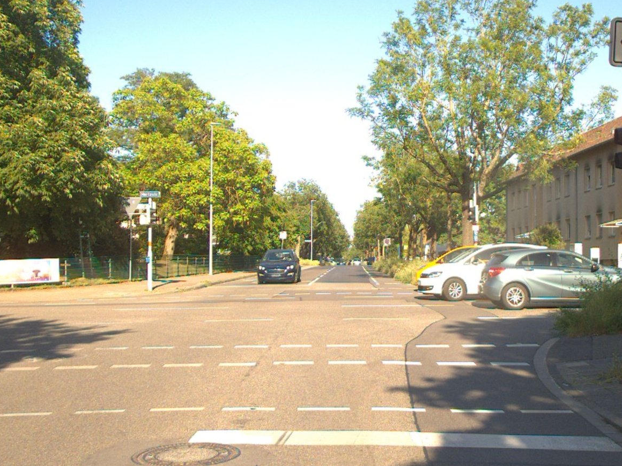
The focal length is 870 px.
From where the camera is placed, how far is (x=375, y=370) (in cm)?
1058

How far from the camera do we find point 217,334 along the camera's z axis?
15347 millimetres

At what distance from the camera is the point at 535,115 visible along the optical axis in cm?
3475

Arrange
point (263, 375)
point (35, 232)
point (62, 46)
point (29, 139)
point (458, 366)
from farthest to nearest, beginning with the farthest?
point (62, 46) > point (35, 232) > point (29, 139) > point (458, 366) > point (263, 375)

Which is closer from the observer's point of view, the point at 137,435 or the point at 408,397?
the point at 137,435

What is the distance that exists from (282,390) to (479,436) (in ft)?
9.22

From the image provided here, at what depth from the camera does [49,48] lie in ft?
114

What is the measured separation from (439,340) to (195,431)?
7.26m

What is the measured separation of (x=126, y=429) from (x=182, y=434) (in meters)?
0.62

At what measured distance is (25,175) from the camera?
29.3 m

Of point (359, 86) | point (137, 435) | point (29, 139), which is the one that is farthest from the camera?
point (359, 86)

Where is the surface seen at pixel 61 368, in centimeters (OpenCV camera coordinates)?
(-318, 166, 1134)

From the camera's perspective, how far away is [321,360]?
11316mm

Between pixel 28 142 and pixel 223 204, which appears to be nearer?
pixel 28 142

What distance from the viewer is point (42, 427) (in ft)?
25.1

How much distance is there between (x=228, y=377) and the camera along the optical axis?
10163 millimetres

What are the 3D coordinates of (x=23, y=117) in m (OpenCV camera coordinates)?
(-10.17, -3.94, 31.80)

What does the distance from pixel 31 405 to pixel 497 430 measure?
183 inches

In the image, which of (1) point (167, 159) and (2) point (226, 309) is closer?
(2) point (226, 309)

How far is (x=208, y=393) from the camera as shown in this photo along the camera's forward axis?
29.8ft

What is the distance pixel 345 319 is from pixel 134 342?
5.46 m

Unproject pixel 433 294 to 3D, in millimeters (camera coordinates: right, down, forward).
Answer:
(3879, 1858, 27149)

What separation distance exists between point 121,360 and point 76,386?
7.23 ft
